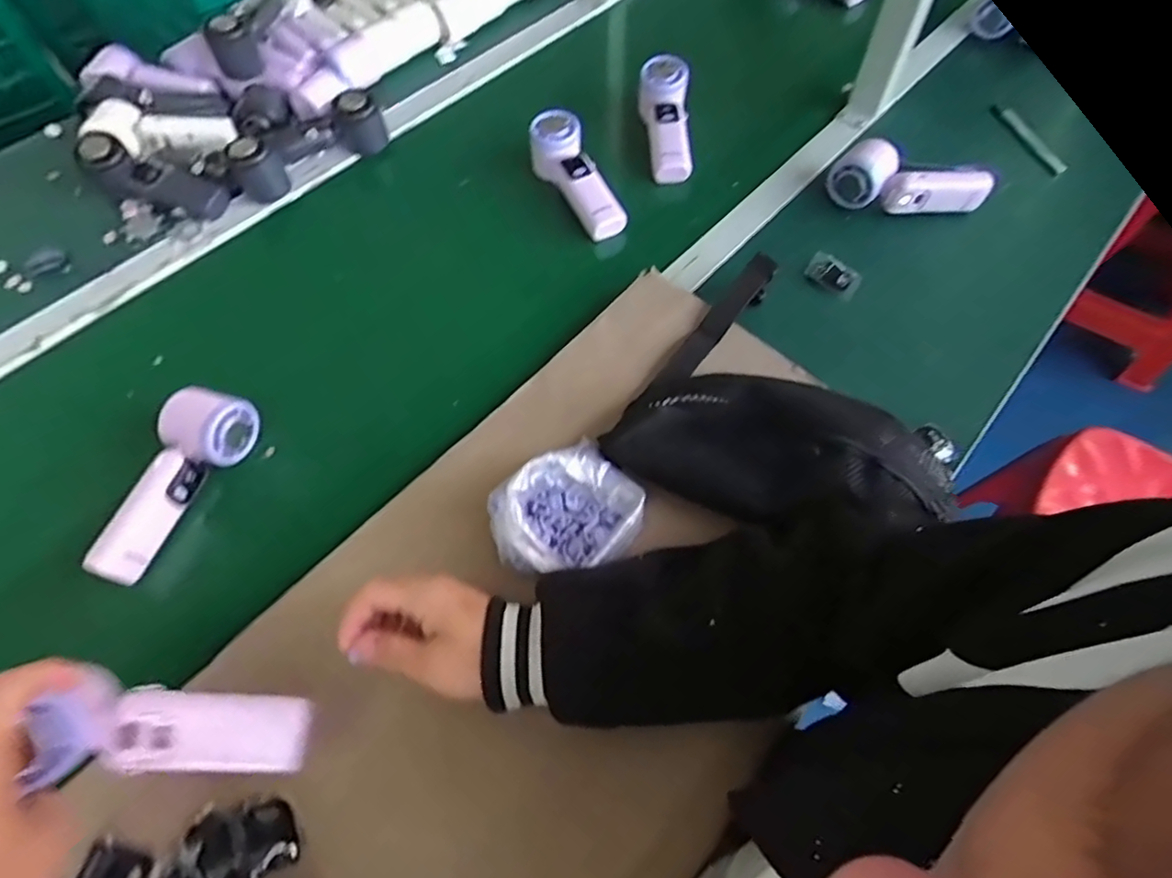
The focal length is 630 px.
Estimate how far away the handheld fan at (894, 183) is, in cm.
72.0
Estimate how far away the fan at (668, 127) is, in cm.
77.6
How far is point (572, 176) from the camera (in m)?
0.71
